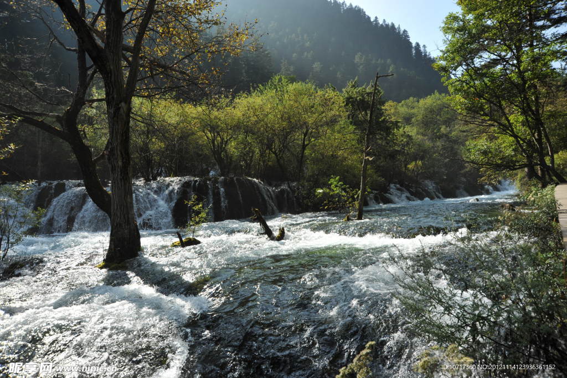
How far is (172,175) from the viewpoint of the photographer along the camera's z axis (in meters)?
27.7

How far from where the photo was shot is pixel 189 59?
970cm

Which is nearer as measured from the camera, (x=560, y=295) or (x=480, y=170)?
(x=560, y=295)

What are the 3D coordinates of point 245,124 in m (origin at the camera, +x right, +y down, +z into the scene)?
(-3.40, -5.78, 24.97)

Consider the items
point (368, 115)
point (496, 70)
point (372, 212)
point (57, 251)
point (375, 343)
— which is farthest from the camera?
point (368, 115)

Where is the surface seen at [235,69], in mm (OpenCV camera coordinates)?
(-10142, -25094, 58344)

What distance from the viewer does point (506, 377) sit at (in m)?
2.12

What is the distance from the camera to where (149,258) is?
306 inches

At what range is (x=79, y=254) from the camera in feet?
30.1

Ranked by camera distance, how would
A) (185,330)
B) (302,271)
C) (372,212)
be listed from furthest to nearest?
1. (372,212)
2. (302,271)
3. (185,330)

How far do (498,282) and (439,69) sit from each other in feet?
46.0

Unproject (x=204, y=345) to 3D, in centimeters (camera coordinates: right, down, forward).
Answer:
(-99, 196, 349)

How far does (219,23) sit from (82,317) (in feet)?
24.8

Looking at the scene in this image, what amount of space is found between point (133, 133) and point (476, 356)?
79.5ft

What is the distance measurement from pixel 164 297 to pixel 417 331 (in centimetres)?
415

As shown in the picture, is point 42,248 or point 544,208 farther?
point 42,248

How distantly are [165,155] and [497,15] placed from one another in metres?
25.2

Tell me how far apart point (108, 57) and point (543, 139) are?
20.5 meters

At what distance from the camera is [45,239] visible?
12.0 m

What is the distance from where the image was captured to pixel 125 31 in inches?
329

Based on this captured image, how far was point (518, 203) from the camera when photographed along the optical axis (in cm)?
1574

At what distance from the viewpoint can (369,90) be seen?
30.6 m

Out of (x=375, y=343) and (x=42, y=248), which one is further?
(x=42, y=248)
